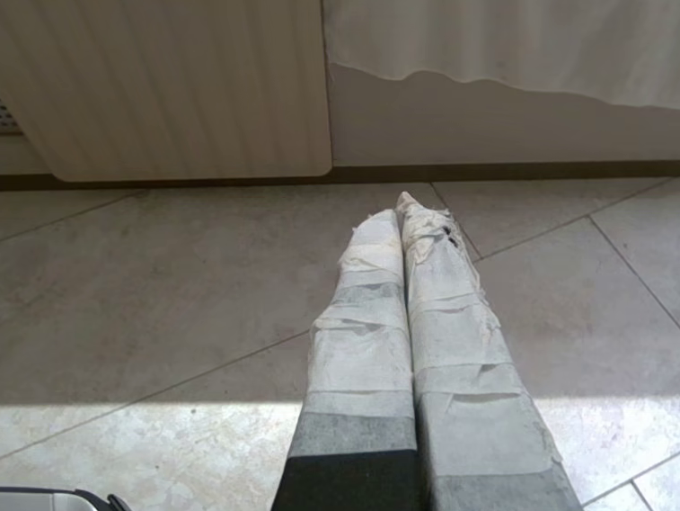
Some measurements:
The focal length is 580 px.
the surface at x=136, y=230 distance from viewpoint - 85.2 cm
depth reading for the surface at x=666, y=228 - 81.0 cm
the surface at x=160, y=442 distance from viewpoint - 68.4 cm
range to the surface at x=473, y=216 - 83.6 cm
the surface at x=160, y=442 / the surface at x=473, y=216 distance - 51.7 cm
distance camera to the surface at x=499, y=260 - 79.5 cm
